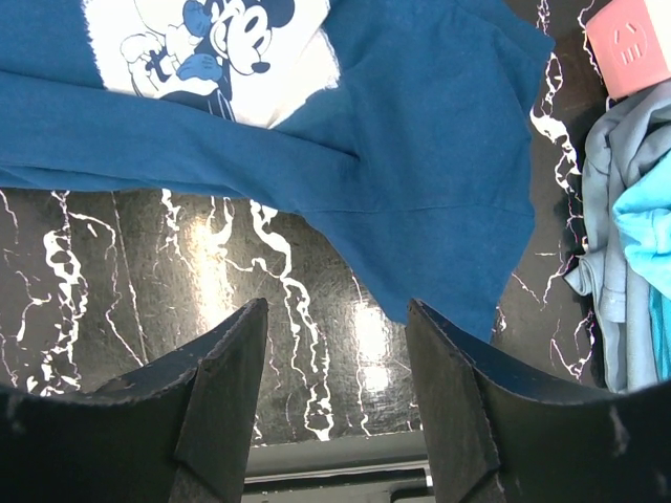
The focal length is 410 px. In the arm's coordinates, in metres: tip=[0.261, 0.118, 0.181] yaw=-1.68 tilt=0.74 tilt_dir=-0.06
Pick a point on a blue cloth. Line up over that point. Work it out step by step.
Blue cloth: at (402, 159)
Where the gripper would land: (347, 257)
Error right in the picture ≈ 0.038 m
Error up in the picture ≈ 0.067 m
Picture right, in the arm's axes = (cos(yaw), sin(yaw)) = (cos(-1.68), sin(-1.68)) = (-0.109, -0.994)
Picture up, in the arm's axes = (-sin(yaw), cos(yaw)) = (0.994, -0.109)
Move = error right * picture right + error up * picture up = 0.038 * (-0.109, -0.994) + 0.067 * (0.994, -0.109) = (0.062, -0.045) m
New position = tip + move = (0.261, 0.118) + (0.062, -0.045) = (0.323, 0.073) m
Distance to move = sqrt(0.062^2 + (-0.045)^2) = 0.077 m
Lined up before moving (within 0.02 m)? 0.077 >= 0.02, so no
